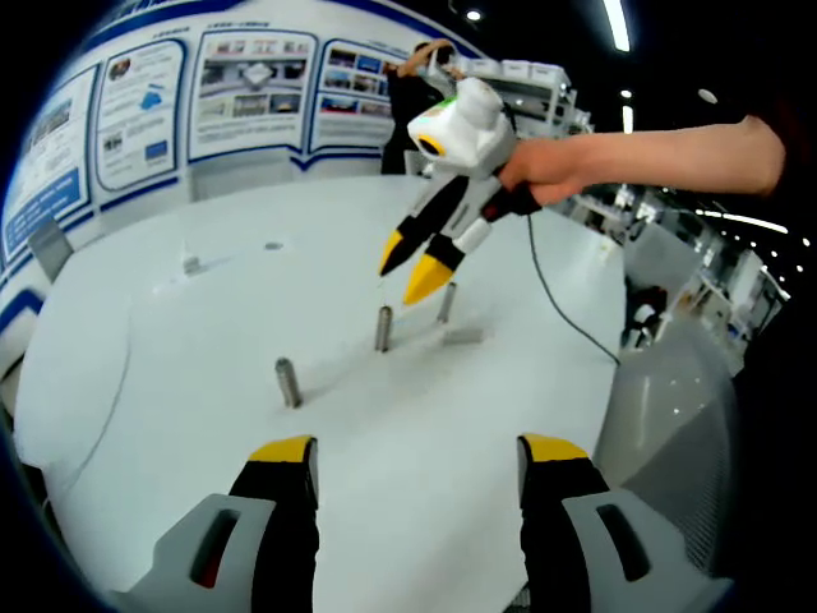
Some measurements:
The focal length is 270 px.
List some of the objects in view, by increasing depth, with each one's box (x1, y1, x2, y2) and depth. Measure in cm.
1. metal cylinder: [276, 358, 303, 409]; 19.5 cm
2. metal cylinder: [375, 305, 393, 352]; 28.6 cm
3. metal cylinder: [437, 282, 457, 323]; 36.2 cm

